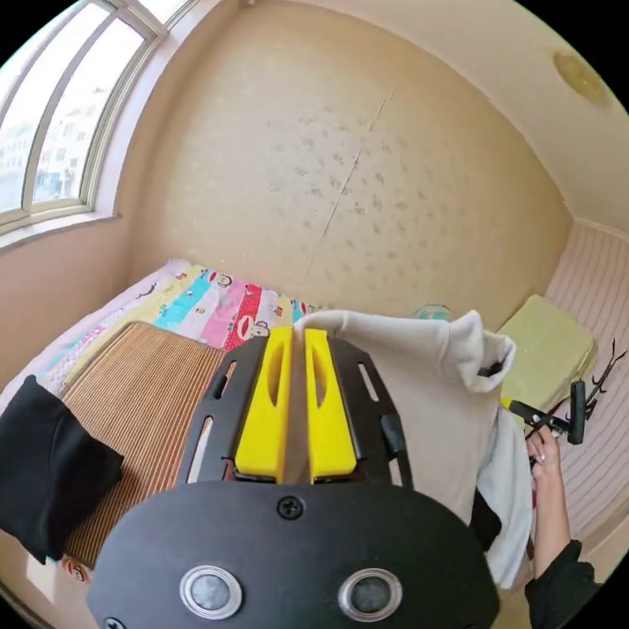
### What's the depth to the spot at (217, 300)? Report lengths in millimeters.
It's 1124 mm away.

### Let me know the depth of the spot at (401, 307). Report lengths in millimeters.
The camera is 1641 mm from the spot at (401, 307).

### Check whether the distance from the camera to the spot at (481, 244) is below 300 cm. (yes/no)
yes

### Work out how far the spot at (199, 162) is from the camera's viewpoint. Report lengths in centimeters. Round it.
111 cm from the camera.

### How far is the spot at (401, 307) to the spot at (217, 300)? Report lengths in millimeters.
Straight line: 1286 mm.

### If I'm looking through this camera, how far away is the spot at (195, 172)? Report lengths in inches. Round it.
Approximately 45 in.

